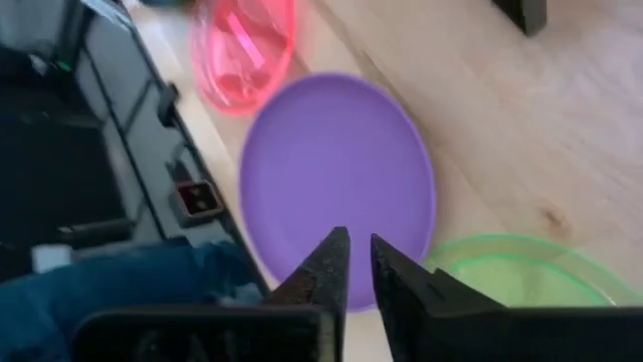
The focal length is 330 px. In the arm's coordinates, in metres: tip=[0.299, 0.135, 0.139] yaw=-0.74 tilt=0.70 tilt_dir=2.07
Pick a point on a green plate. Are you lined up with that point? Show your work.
Green plate: at (522, 266)
Where the gripper would land, going straight down: (472, 186)
Error right in the image ≈ 0.035 m
Error up in the image ≈ -0.048 m
Image right, in the arm's axes = (cos(yaw), sin(yaw)) = (cos(-0.74), sin(-0.74)) = (0.738, -0.674)
Image up, in the arm's axes = (-sin(yaw), cos(yaw)) = (0.674, 0.738)
Move = error right · image right + error up · image up = 0.035 · (0.738, -0.674) + (-0.048) · (0.674, 0.738) = (-0.007, -0.059) m
New position = tip + move = (0.299, 0.135) + (-0.007, -0.059) = (0.292, 0.076) m
Distance to move = √((-0.007)² + (-0.059)²) = 0.059 m
Lined up (within 0.02 m)? 0.059 ≥ 0.02, so no
